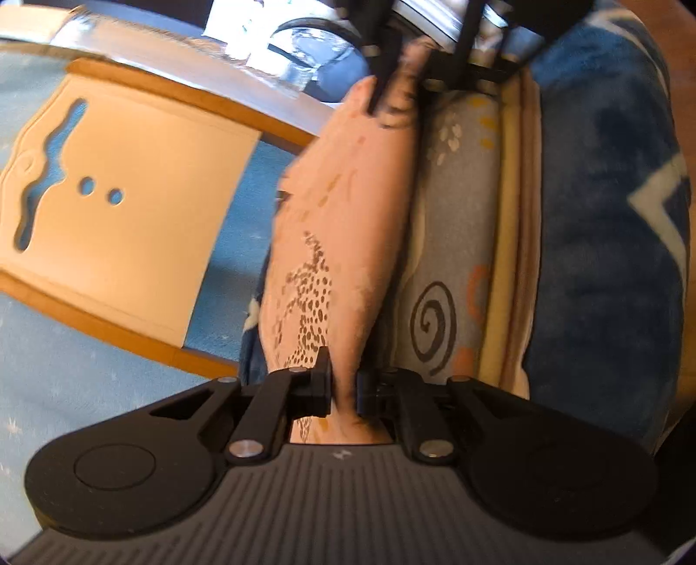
If I'm looking through this camera, how far away is point (311, 400)? -> 0.098 m
Distance of point (610, 357) from the lens? -> 0.085 m
0.2 m: is point (327, 360) farther than that from the camera? Yes or no? -> no
Depth-wise, which is further back, point (204, 435) or point (398, 224)? -> point (398, 224)
Estimate how far point (189, 171) lies from point (610, 357) in the physical scene. -> 0.460 m
What is the depth value of point (189, 171)? -> 0.386 m
Depth to point (182, 247), please. -> 0.389 m
